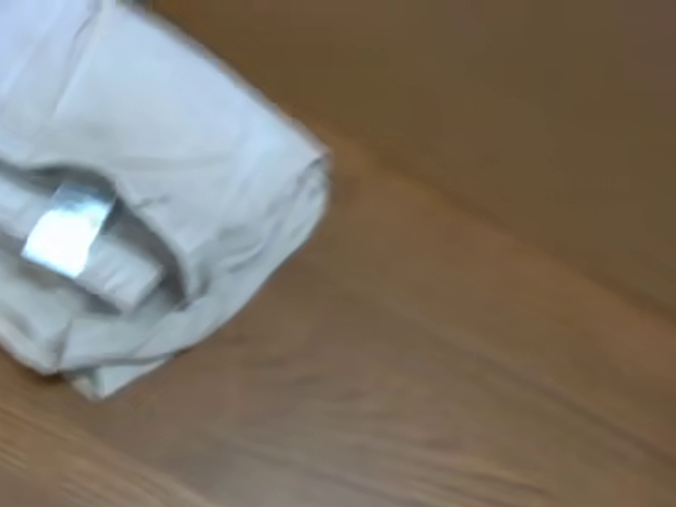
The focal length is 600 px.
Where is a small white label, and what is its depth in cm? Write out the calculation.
Location: (65, 230)
Edge pixels: (46, 268), (95, 184)
Size in the image = sqrt((95 - 46)^2 + (268 - 184)^2) = 97 px
Actual size: about 6.6 cm
Depth = focal length * actual size / size in the image = 600 * 6.6 / 97 = 40.8 cm
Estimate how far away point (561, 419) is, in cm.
50.5
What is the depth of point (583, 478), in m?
0.483
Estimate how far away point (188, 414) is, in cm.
40.4
